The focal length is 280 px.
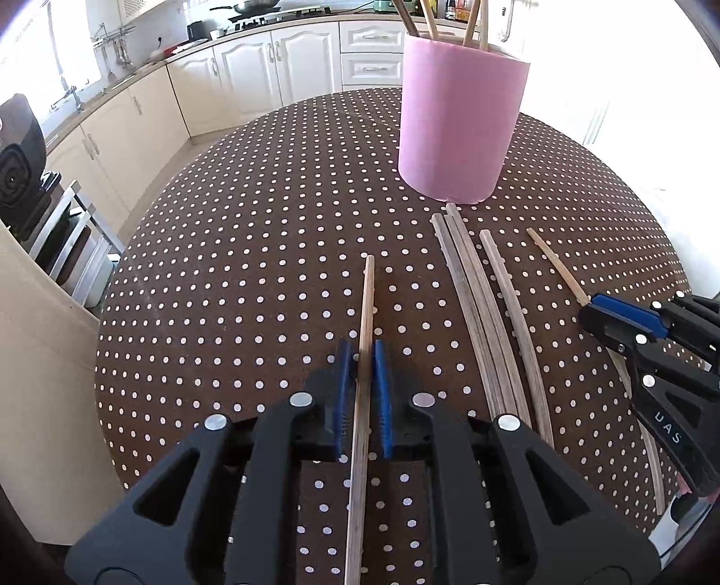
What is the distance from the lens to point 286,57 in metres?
1.19

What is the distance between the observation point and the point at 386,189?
18.5 centimetres

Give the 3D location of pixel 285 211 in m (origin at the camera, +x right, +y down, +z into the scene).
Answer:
(-0.050, -0.043, 0.174)

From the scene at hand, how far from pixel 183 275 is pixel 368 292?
11.5 cm

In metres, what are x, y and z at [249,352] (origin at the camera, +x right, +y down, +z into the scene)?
(-0.054, 0.035, 0.122)

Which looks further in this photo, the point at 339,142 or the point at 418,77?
the point at 339,142

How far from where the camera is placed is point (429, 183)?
0.17 meters

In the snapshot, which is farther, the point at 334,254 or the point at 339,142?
the point at 339,142

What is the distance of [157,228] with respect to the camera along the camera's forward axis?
0.572 feet

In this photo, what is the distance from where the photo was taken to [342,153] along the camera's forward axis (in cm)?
21.2

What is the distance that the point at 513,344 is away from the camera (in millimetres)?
121

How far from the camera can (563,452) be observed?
3.38 inches

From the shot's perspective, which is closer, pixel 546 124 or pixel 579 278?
pixel 579 278

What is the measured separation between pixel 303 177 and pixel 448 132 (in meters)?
0.11

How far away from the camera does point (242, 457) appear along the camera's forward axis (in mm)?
60

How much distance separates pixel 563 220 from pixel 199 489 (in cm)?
24.9

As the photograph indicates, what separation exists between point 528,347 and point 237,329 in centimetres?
14.4
